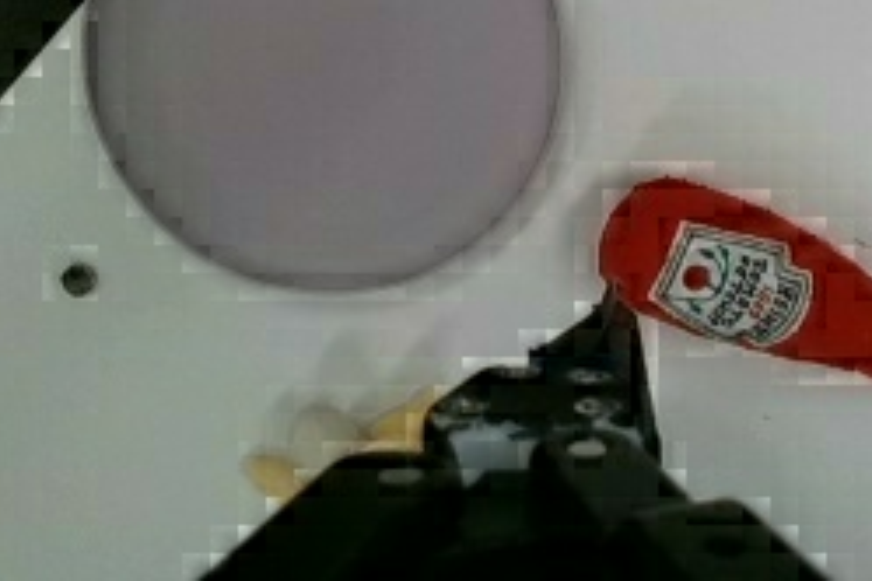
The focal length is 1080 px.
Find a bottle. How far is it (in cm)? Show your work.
Pixel: (765, 302)
Opposite edges: (746, 343), (787, 221)
Apparent span = sqrt((787 - 746)^2 + (343 - 221)^2) = 129 px
Actual span ≈ 6.6 cm
Distance from the camera = focal length * actual span / apparent span = 1080 * 6.6 / 129 = 55.3 cm
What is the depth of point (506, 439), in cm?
11.2
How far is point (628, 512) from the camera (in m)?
0.096
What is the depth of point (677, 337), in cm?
58.0
